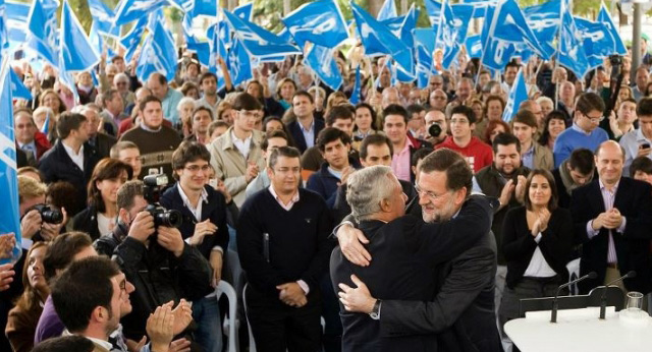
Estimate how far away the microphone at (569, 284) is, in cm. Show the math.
Opposite edges: (593, 272), (550, 322)
Real size across the line of sight ≈ 30.8 cm
Size in pixels = √((593 − 550)² + (322 − 272)²) = 66 px
Focal length ≈ 960 px
Depth = focal length × real size / size in pixels = 960 × 30.8 / 66 = 448.0 cm
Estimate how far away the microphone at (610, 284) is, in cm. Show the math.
Opposite edges: (632, 271), (600, 319)
Real size across the line of sight ≈ 27.2 cm
Size in pixels = √((632 − 600)² + (319 − 271)²) = 58 px
Depth = focal length × real size / size in pixels = 960 × 27.2 / 58 = 450.2 cm
